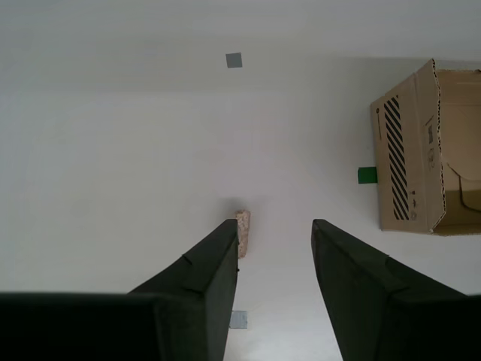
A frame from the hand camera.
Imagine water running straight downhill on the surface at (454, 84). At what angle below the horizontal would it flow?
About 85 degrees
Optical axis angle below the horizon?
About 83 degrees
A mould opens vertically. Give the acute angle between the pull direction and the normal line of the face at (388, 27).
About 0 degrees
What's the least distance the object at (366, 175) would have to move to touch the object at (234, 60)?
About 23.8 cm
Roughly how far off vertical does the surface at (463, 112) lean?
About 86 degrees
